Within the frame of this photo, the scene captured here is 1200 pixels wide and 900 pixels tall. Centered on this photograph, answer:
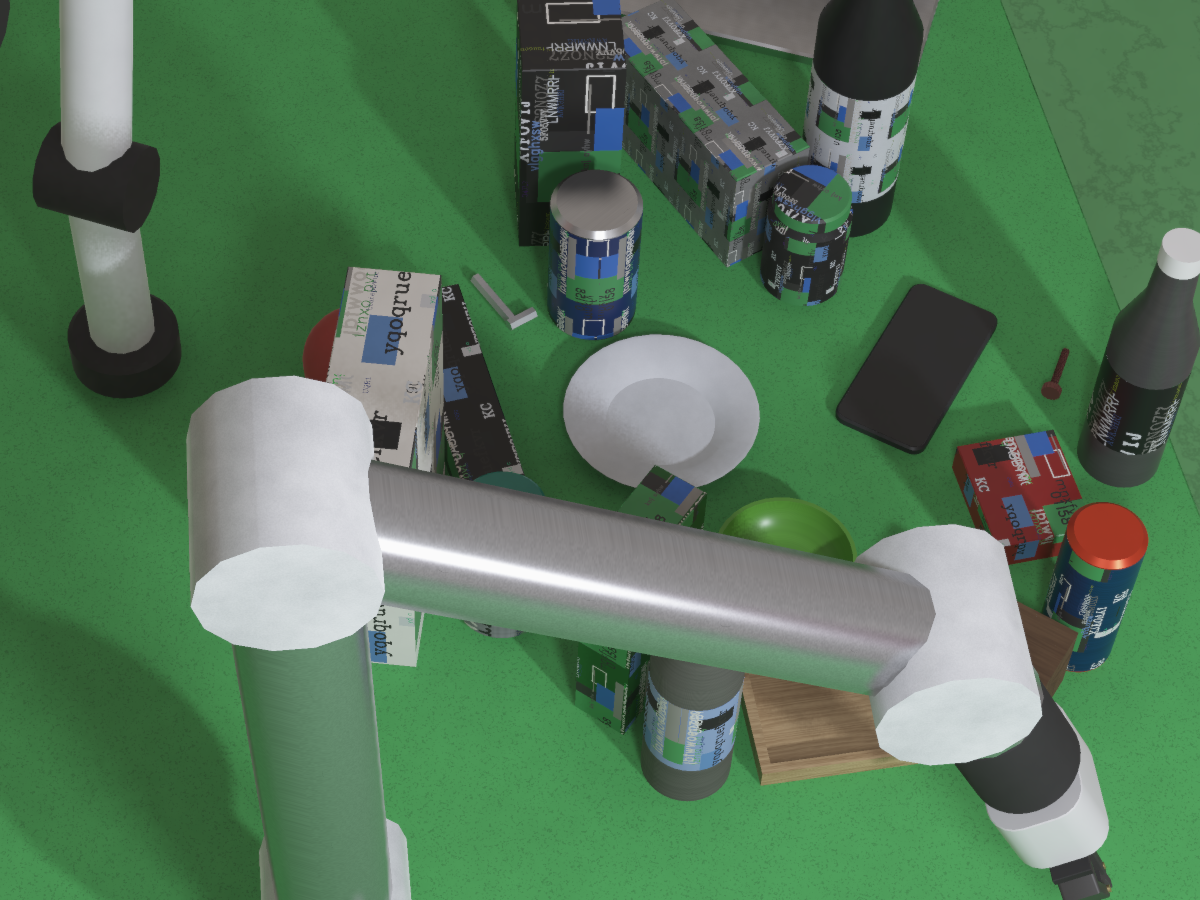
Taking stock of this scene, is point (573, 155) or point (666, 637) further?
point (573, 155)

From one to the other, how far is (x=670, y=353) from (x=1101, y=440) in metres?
0.317

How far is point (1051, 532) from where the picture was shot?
6.195 feet

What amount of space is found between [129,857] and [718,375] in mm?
552

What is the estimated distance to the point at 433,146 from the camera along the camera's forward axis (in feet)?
6.948

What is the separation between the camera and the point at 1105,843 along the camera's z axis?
69.91 inches

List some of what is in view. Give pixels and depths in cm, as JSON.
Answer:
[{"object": "bottle", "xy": [1145, 370], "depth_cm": 184.0}, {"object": "plate", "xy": [661, 410], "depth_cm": 196.8}]

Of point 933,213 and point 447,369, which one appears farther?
point 933,213

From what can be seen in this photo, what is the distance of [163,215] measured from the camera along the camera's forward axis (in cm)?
206.6

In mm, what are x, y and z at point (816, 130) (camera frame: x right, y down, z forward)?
(160, -236, 2006)

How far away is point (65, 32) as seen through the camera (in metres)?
1.737

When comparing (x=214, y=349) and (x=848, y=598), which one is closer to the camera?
(x=848, y=598)

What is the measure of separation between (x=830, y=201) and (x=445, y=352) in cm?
29.9

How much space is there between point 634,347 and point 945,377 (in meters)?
0.229

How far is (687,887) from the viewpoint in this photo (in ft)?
5.728

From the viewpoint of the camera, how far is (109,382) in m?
1.942

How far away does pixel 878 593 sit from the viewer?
1.391 metres

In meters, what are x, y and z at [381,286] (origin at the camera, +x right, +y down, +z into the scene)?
(-0.140, -0.105, 1.742)
